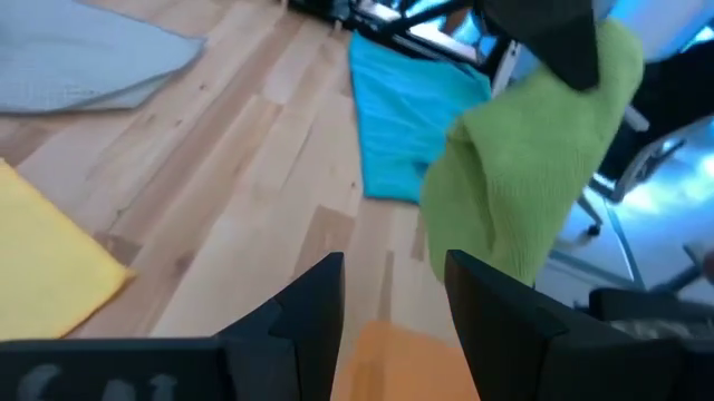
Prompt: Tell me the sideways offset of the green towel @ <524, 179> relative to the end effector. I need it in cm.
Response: 7.0 cm to the right

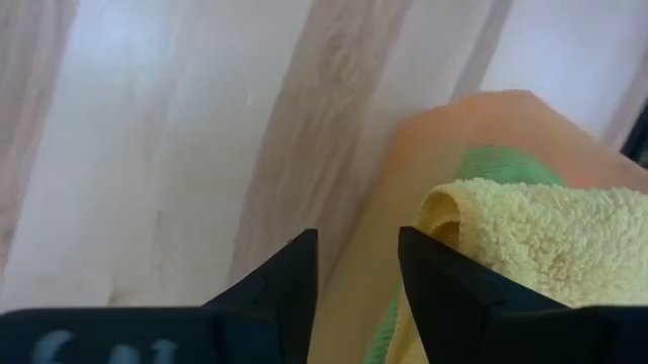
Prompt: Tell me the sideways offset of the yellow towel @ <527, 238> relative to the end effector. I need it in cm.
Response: 4.4 cm to the right

